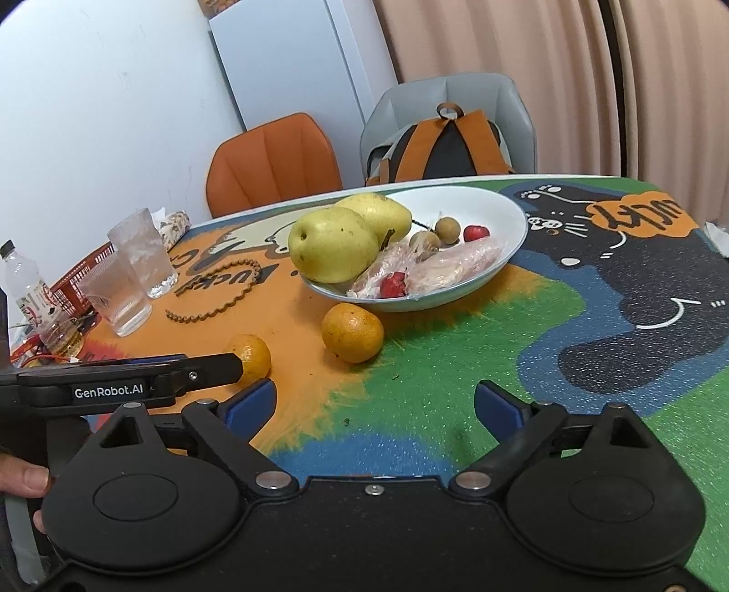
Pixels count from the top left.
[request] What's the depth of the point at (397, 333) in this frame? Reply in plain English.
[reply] Seen from the camera, the point at (397, 333) lies at a depth of 257 mm.
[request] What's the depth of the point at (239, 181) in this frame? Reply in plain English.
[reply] Seen from the camera, the point at (239, 181) lies at a depth of 1099 mm.
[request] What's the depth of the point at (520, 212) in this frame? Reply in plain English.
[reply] Seen from the camera, the point at (520, 212) lies at a depth of 274 mm.
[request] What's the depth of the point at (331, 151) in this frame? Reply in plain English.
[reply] Seen from the camera, the point at (331, 151) lies at a depth of 1027 mm.
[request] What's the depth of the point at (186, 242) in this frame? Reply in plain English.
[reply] Seen from the camera, the point at (186, 242) lies at a depth of 646 mm.
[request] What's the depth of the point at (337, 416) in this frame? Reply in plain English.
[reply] Seen from the camera, the point at (337, 416) lies at a depth of 208 mm.
